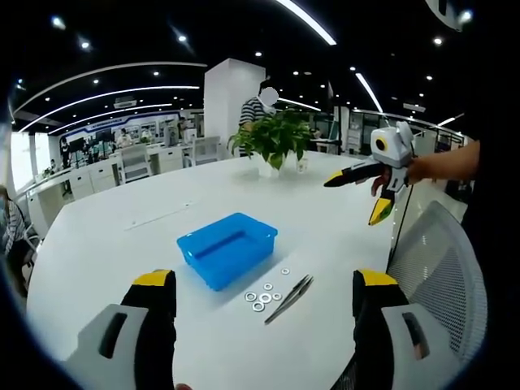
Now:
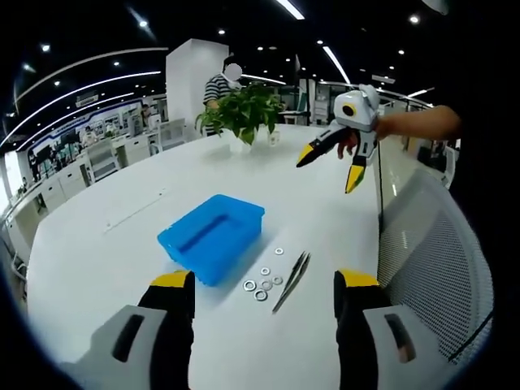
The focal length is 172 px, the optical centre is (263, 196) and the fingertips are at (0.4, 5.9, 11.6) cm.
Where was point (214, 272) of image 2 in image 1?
[222, 280]
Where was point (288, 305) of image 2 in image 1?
[282, 318]
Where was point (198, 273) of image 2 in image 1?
[207, 277]
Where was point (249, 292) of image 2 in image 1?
[249, 303]
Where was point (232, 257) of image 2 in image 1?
[241, 270]
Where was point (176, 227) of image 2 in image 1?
[196, 236]
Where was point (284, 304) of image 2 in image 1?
[278, 318]
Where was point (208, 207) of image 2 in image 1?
[227, 223]
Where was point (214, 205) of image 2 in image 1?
[233, 221]
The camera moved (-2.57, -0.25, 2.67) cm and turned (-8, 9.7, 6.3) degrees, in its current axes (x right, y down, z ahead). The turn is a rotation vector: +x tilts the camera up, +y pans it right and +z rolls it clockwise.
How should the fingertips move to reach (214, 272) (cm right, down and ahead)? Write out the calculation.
Same point in image 1: (222, 280)
Lens distortion: too large to triangulate
Estimated depth: about 22.1 cm
Right of the camera: about -6.9 cm
Down from the camera: about 10.9 cm
From the fingertips = (right, down, depth) - fingertips = (-6.9, 10.9, 22.1) - (0.4, 5.9, 11.6) = (-7.3, 5.0, 10.5) cm
Between the fingers? no
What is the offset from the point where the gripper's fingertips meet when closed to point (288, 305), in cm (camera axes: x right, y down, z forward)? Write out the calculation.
Same point in image 1: (282, 318)
Lens distortion: too large to triangulate
Estimated depth: about 20.1 cm
Right of the camera: about 3.4 cm
Down from the camera: about 15.0 cm
From the fingertips = (right, down, depth) - fingertips = (3.4, 15.0, 20.1) - (0.4, 5.9, 11.6) = (3.0, 9.1, 8.5) cm
Between the fingers? no
